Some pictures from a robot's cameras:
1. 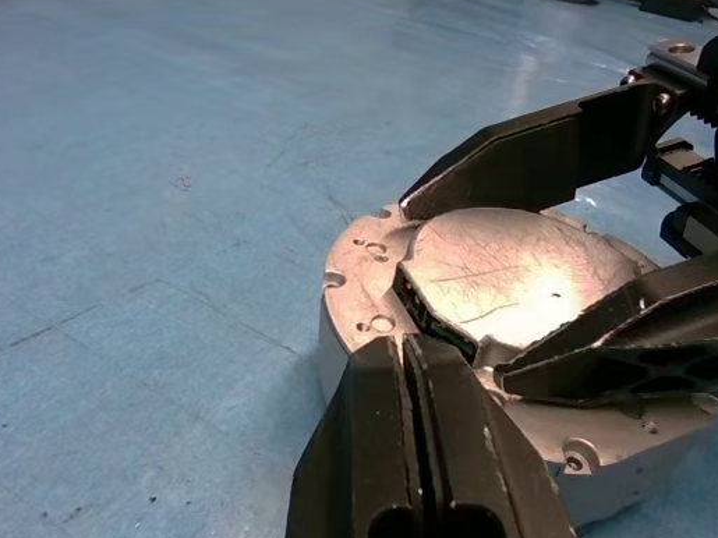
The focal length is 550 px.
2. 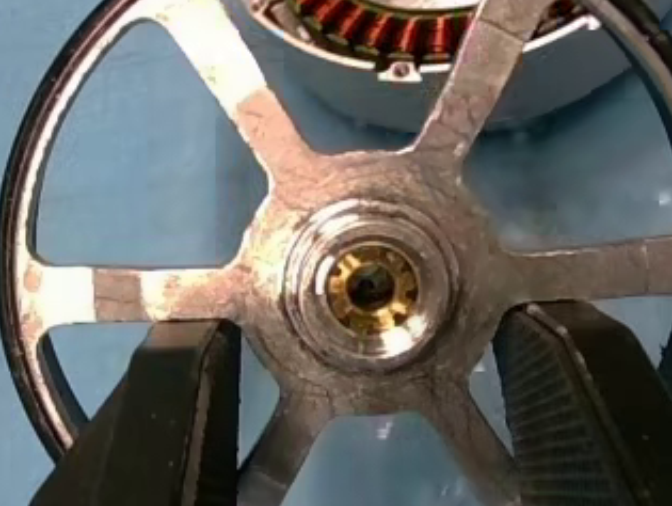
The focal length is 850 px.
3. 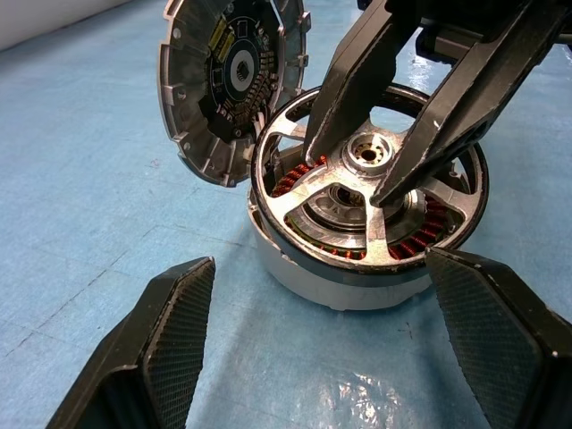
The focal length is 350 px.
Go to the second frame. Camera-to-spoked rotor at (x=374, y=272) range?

0.098 meters.

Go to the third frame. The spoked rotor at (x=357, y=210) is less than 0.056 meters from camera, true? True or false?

False.

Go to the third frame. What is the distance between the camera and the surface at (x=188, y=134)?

0.119 meters.

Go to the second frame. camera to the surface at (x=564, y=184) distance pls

0.161 meters.

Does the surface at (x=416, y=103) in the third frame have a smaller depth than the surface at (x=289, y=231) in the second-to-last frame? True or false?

False.

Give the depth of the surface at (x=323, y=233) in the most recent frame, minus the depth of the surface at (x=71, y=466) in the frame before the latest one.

0.060 meters.

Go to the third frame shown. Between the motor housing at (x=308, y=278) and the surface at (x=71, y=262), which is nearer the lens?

The motor housing at (x=308, y=278).

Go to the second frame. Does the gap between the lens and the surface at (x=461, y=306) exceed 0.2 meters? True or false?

False.

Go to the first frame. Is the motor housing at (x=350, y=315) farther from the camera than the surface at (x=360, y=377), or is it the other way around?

The motor housing at (x=350, y=315).

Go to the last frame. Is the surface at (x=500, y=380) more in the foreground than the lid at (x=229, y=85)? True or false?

True.

